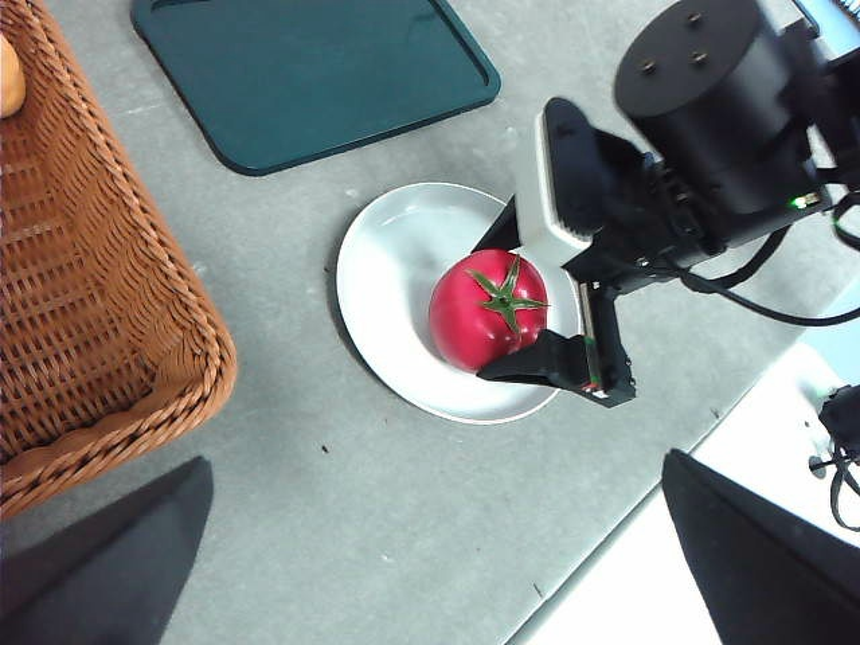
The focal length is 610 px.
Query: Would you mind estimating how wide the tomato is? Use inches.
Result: 3.1 inches
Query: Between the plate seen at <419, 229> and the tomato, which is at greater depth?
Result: the plate
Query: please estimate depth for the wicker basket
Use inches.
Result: 13.4 inches
